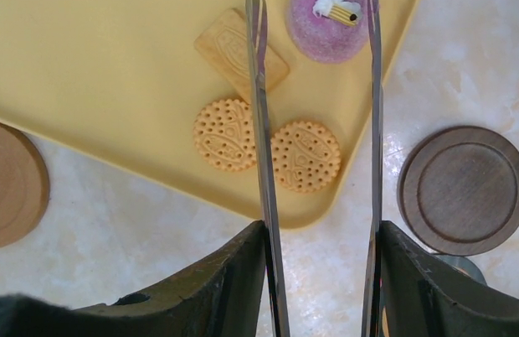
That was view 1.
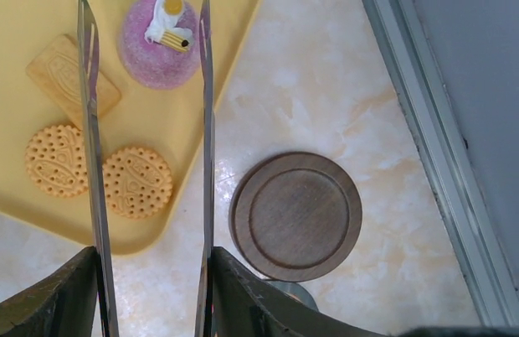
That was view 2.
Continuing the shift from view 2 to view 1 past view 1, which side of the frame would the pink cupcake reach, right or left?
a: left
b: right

b

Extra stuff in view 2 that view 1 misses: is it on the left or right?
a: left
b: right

b

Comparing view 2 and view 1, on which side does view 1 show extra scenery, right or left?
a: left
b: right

a

